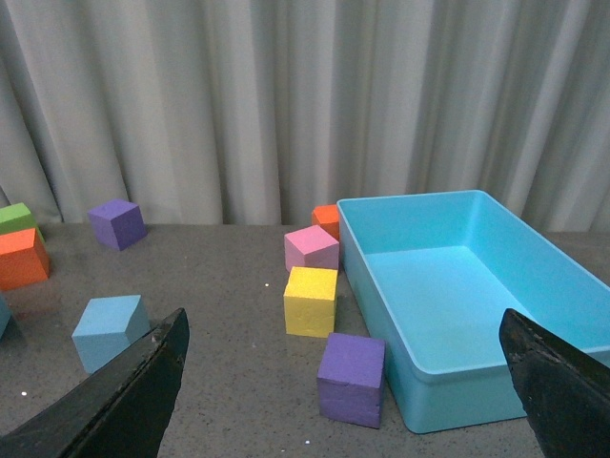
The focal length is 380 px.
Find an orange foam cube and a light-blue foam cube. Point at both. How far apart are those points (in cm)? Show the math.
Orange foam cube: pixel (24, 258), depth ≈ 54.5 cm
Light-blue foam cube: pixel (112, 322), depth ≈ 40.6 cm
Difference across the image ≈ 20.9 cm
Depth difference = 54.5 − 40.6 = 13.9 cm
Distance = √(difference across the image² + depth difference²) = √(20.9² + 13.9²) = 25.1 cm
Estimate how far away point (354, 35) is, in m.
0.594
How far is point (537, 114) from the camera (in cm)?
59.5
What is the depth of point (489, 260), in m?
0.578
